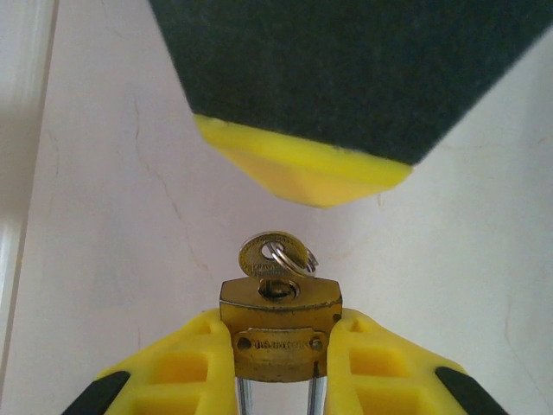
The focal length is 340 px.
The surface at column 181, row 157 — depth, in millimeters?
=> 301 mm.
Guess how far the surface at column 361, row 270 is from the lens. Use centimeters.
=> 20.5 cm.
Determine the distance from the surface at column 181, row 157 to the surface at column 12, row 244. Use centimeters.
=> 36.4 cm.
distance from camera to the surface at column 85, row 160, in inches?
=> 15.5 in.
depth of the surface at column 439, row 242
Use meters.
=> 0.182 m.
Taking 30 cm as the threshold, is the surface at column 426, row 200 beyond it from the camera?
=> No.
